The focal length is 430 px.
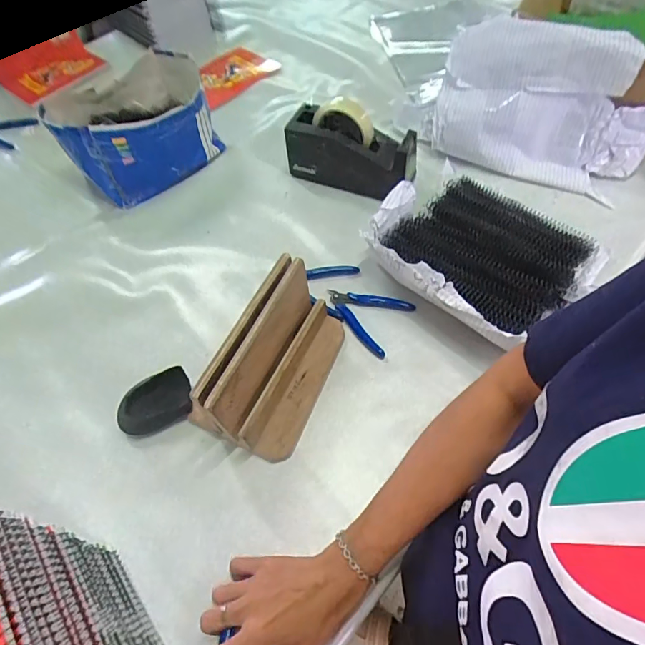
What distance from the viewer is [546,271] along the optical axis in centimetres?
54.9

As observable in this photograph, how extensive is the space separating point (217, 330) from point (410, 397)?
26.8cm

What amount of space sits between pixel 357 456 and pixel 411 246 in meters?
0.290

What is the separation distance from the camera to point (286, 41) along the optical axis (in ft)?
3.160

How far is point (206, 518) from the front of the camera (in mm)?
460

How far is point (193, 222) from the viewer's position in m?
0.651

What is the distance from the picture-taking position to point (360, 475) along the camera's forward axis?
0.474 metres

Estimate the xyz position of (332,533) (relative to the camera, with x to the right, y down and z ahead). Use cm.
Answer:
(1.0, 22.1, 44.5)

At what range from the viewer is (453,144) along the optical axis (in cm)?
68.1

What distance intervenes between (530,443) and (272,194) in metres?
0.554

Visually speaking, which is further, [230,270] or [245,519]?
[230,270]

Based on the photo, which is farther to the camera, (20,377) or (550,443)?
(20,377)

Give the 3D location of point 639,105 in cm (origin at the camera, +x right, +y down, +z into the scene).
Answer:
(44.1, -30.2, 59.1)

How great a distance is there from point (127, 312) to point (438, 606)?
50.3 cm

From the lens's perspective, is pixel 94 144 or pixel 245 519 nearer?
pixel 245 519

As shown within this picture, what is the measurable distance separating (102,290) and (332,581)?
1.562 feet

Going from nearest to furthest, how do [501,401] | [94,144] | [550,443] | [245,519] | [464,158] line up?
[550,443]
[501,401]
[245,519]
[94,144]
[464,158]

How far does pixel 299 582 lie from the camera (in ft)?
1.259

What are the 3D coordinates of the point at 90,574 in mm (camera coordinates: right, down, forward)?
(-197, 214, 361)

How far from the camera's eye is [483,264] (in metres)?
0.563

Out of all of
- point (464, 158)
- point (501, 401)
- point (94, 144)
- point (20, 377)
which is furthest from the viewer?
point (464, 158)

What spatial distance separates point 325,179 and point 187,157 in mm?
222

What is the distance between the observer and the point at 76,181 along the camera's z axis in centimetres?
71.8
